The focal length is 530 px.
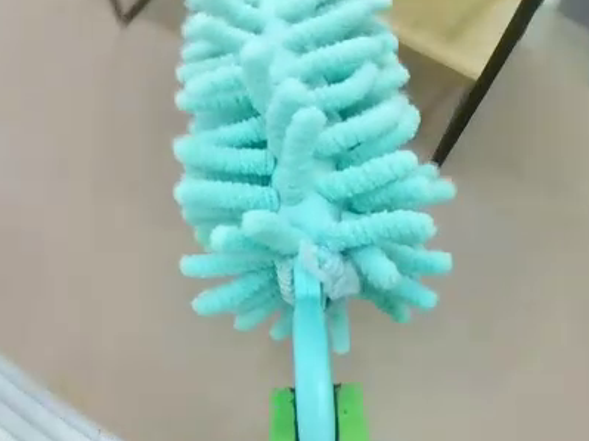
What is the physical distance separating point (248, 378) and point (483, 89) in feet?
1.04

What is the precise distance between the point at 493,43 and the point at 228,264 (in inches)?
13.33

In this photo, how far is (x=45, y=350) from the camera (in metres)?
0.47

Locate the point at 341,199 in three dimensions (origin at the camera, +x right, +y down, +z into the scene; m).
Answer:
(0.012, -0.005, 0.132)

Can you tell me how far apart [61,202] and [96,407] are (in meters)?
0.21

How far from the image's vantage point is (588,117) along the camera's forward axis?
0.56 metres

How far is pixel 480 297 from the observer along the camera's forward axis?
491 mm

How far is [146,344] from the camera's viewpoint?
18.73 inches

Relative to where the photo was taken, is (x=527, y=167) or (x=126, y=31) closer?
(x=527, y=167)

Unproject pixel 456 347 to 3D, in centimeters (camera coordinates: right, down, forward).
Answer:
(15.3, 11.8, 47.6)

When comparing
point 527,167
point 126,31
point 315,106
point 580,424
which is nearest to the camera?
point 315,106

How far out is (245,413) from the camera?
0.46m

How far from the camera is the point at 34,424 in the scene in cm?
58.2

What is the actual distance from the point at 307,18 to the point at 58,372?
17.61 inches

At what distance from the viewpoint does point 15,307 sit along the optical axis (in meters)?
0.48

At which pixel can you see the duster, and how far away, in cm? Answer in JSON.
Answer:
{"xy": [291, 120], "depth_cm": 12.3}

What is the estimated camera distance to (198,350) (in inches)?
18.68

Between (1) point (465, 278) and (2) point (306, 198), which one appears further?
(1) point (465, 278)
